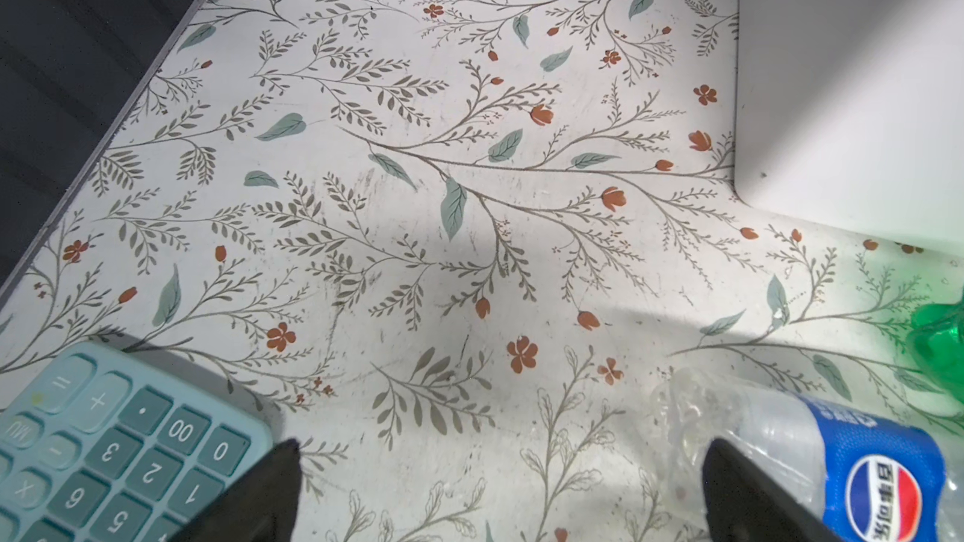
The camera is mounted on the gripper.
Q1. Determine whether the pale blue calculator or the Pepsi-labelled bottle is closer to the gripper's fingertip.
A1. Pepsi-labelled bottle

